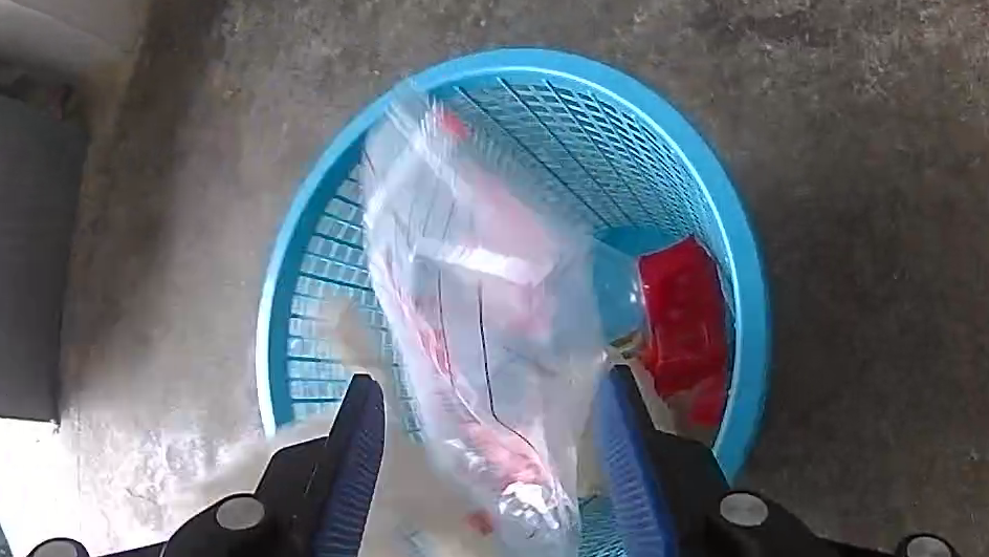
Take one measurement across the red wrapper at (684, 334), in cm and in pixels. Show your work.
Physical span ≈ 11.3 cm
Edges: (682, 239), (687, 422)
Apparent span = √((687 - 682)² + (422 - 239)²) = 183 px
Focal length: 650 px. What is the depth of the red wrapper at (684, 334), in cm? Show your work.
Depth = focal length · physical span / apparent span = 650 · 11.3 / 183 = 40.1 cm
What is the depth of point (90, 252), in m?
0.96
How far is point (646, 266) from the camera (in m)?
0.39
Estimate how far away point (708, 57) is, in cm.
45.7
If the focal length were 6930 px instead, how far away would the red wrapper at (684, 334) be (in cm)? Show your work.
Depth = focal length · physical span / apparent span = 6930 · 11.3 / 183 = 427.9 cm
